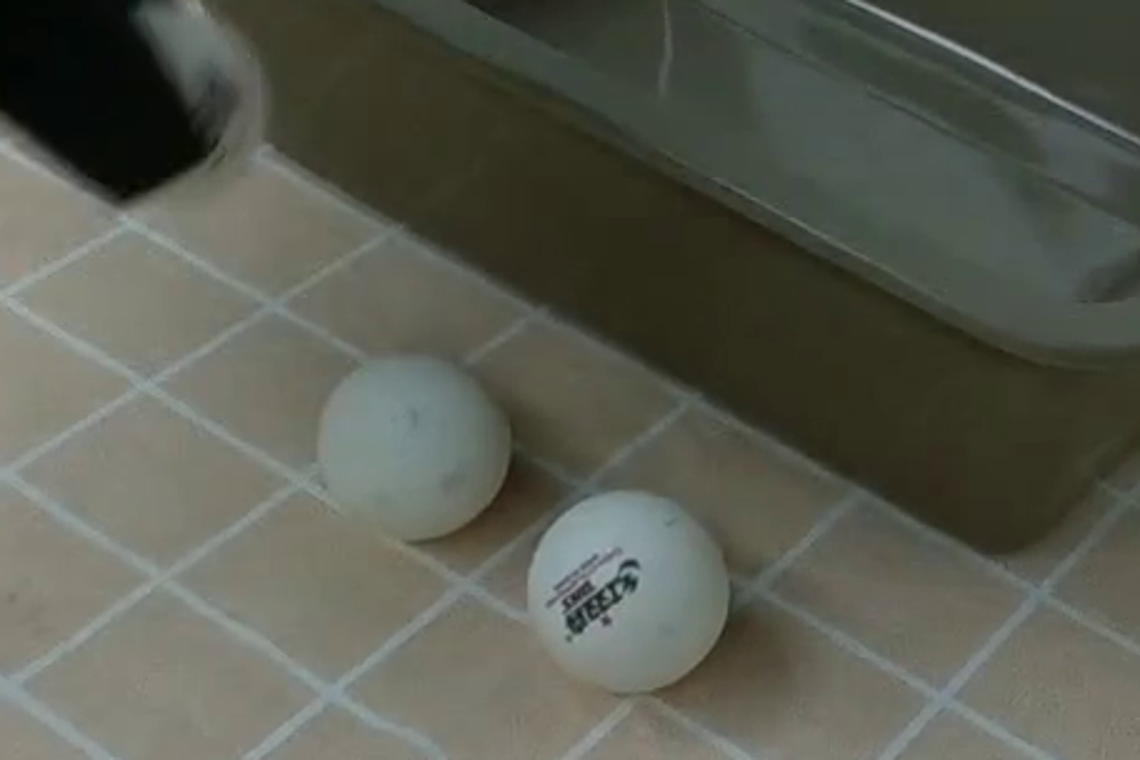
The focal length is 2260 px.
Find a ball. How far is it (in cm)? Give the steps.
Position in the image: (621, 568)
Opposite edges: (555, 521), (697, 663)
Span in pixels = sqrt((697 - 555)^2 + (663 - 521)^2) = 201 px
Real span: about 4.0 cm
Distance from the camera = focal length * real span / span in pixels = 2260 * 4.0 / 201 = 45.0 cm
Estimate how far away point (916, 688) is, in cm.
47.3
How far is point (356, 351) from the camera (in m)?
0.539
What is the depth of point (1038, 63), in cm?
63.2
